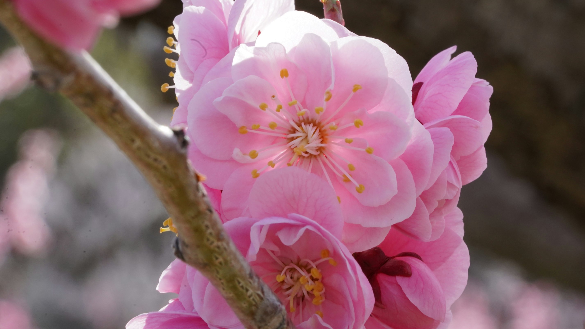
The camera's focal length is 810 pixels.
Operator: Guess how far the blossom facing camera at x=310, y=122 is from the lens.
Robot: Roughly 3.5 in.
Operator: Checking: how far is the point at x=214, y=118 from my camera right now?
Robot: Roughly 3.4 in.
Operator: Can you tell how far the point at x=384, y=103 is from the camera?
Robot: Roughly 3.4 in.
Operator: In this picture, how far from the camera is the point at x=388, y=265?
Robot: Roughly 3.4 in.
